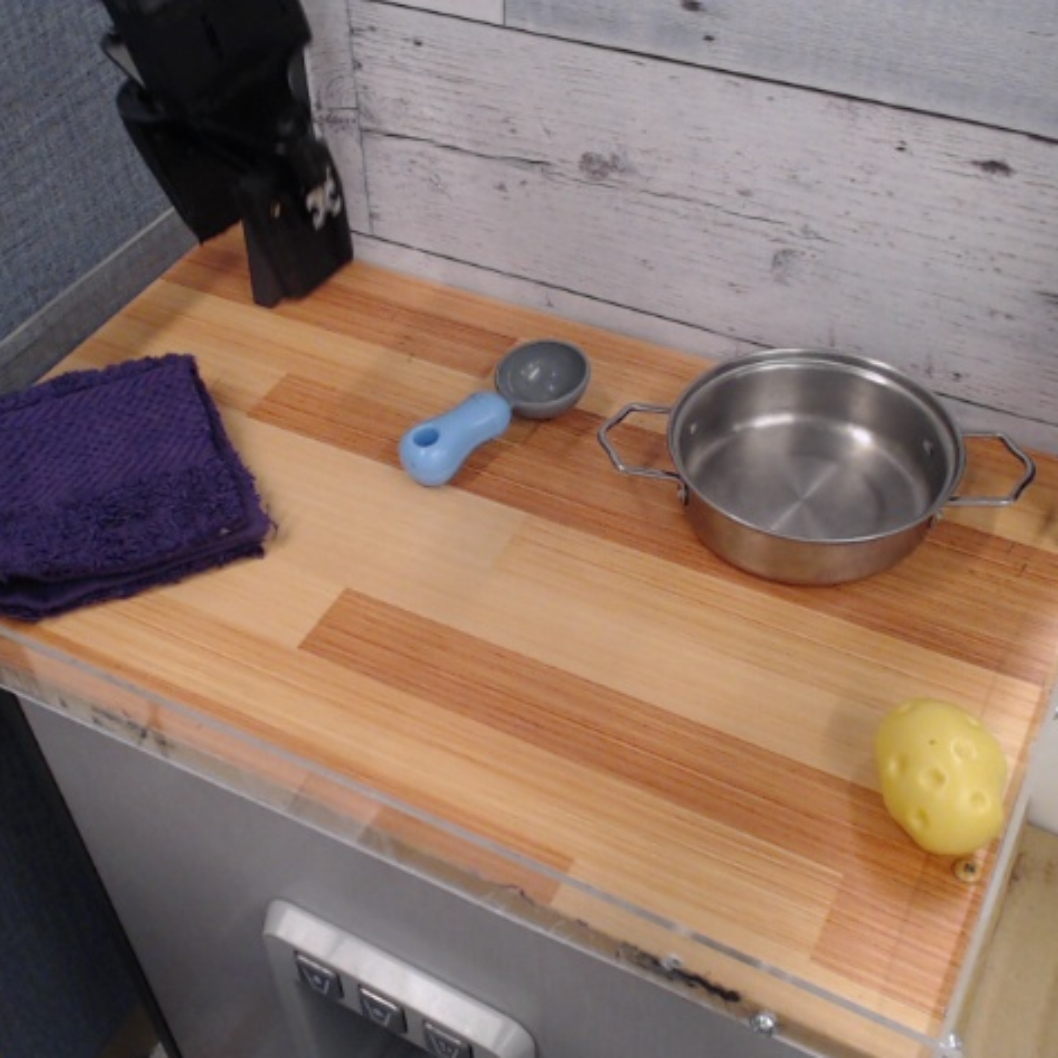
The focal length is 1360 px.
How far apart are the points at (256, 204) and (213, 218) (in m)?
0.079
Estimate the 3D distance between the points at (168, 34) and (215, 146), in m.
0.047
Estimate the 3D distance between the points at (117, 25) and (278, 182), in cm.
6.2
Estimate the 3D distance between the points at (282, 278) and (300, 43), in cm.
7.0
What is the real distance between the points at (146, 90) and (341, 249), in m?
0.075
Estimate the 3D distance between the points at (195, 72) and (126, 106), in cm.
5.8
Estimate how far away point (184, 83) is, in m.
0.388
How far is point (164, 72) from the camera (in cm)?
38.7
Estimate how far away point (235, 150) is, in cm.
41.6
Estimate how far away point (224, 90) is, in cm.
39.9
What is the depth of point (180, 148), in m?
0.446
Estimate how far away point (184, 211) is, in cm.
46.0
